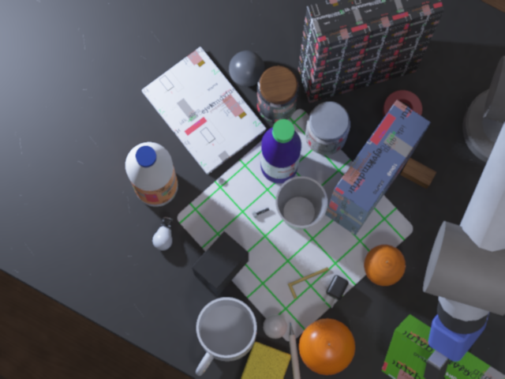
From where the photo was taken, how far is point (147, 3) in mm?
2008

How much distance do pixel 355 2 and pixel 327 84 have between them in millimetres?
219

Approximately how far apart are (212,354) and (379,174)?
1.190 ft

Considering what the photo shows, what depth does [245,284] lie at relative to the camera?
6.287 ft

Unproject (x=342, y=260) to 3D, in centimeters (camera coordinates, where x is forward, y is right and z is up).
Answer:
(192.5, 14.0, -11.2)

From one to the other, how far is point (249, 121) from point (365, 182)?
11.45 inches

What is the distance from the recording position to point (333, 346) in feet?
5.978

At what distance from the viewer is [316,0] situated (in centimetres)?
201.0

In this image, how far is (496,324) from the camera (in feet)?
6.256

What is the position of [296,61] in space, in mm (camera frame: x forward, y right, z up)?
(1990, 71, 208)

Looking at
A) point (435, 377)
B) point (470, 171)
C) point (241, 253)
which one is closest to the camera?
point (435, 377)

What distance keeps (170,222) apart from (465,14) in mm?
590

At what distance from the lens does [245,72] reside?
1930 mm

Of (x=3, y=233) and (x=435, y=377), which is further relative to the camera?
(x=3, y=233)

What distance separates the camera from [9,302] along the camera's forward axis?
2.757 meters

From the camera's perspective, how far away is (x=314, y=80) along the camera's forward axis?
1849 millimetres
